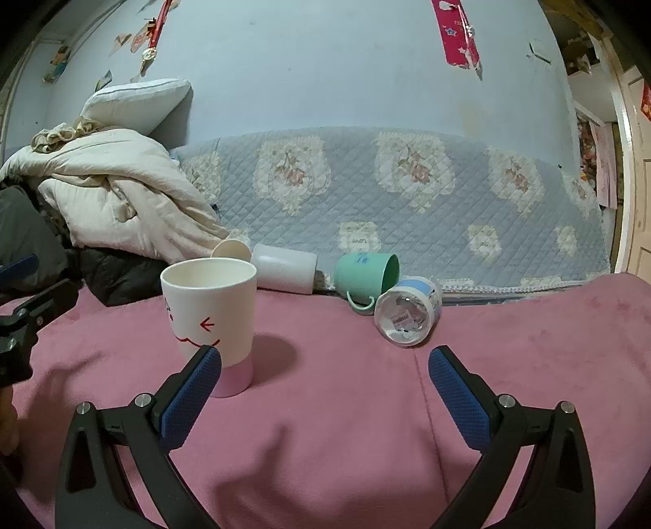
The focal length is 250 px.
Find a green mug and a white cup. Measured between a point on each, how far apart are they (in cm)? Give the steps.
Green mug: pixel (366, 278), depth ≈ 37.5 cm
White cup: pixel (284, 267), depth ≈ 41.0 cm
Gap across the image ≈ 13.2 cm
Depth gap = 41.0 - 37.5 = 3.5 cm
Total distance = sqrt(gap across the image^2 + depth gap^2) = sqrt(13.2^2 + 3.5^2) = 13.7 cm
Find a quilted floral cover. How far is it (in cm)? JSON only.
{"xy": [407, 196], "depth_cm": 51.3}
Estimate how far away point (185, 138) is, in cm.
65.2
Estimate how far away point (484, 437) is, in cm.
5.5
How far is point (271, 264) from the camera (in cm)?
40.8
